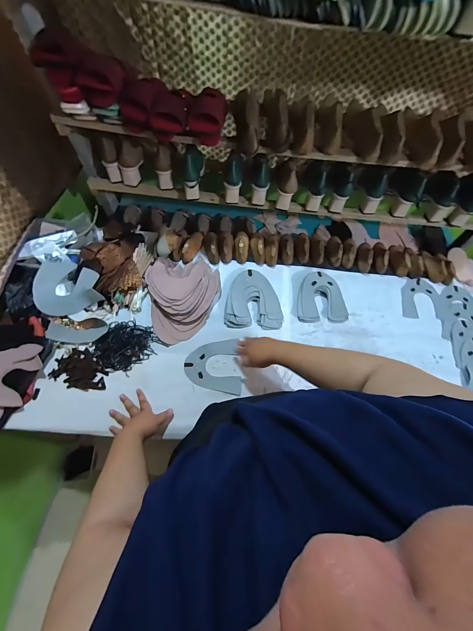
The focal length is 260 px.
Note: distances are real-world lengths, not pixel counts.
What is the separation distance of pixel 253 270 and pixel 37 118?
887 mm

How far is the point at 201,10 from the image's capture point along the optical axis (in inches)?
31.29

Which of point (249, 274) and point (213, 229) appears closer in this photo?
point (249, 274)

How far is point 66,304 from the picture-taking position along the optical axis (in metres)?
0.787

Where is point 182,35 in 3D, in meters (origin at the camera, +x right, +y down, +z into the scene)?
(-0.165, -0.855, 0.844)

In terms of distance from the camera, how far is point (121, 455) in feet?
1.596

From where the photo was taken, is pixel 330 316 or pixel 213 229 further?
pixel 213 229

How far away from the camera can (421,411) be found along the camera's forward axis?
0.247 meters

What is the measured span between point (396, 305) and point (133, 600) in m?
0.956

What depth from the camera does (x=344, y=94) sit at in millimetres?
924

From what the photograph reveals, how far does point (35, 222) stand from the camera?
884 mm

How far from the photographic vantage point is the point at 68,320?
788 mm

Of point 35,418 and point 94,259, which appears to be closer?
point 35,418

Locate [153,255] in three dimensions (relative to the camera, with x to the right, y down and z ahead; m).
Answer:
(-0.284, -0.204, 0.919)

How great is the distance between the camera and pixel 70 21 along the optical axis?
846mm

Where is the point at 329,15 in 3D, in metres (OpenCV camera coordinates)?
(0.179, -0.572, 0.522)

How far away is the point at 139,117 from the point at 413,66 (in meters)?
0.858

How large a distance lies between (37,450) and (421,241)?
6.451ft

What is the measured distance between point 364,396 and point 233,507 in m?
0.190

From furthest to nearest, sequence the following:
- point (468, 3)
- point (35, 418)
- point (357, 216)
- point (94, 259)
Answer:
point (357, 216)
point (94, 259)
point (35, 418)
point (468, 3)

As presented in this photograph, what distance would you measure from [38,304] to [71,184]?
0.655m

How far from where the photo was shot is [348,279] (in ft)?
2.980

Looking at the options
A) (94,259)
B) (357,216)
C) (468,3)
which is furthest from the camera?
(357,216)
